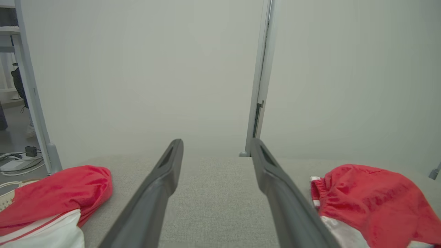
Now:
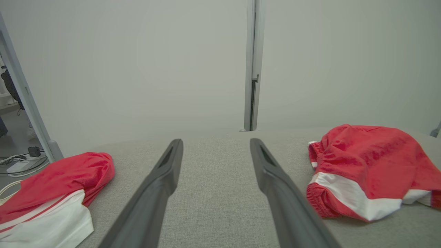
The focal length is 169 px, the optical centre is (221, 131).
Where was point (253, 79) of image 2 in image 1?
[258, 103]
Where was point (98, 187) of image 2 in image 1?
[94, 207]
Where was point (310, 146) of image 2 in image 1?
[312, 182]
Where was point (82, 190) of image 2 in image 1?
[78, 210]
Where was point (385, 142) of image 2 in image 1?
[388, 188]
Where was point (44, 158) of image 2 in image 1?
[40, 159]
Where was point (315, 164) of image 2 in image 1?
[317, 202]
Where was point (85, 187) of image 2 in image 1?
[82, 206]
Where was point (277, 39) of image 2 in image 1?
[285, 69]
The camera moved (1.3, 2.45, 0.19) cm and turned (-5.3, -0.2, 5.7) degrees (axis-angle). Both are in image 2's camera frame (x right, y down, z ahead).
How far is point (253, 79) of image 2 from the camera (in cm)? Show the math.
Same point in image 1: (258, 103)
Lens distortion: small
With the camera's turn undone = (258, 103) rotated by (5.3, 0.2, -5.7) degrees = (256, 83)
Parallax in y = 83 − 79 = 4 px, too small to triangulate
Depth ≈ 76.6 cm
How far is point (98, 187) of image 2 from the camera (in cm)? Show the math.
Same point in image 1: (94, 207)
Lens distortion: too large to triangulate
Depth ≈ 27.8 cm
